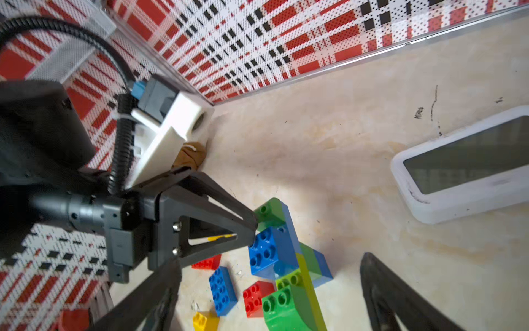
Prompt: Work out how far the blue brick @ x=221, y=285 is from the camera's viewpoint. Round it. Tell me briefly.
Response: Close to 32 cm.

Prompt: Check whether the width of the blue brick @ x=221, y=285 is under 10 cm. Answer yes or no.
Response: yes

Prompt: What distance is there between the green end brick @ x=287, y=311 and the blue brick @ x=221, y=285? Round it. Tell me briefly.
Response: 23 cm

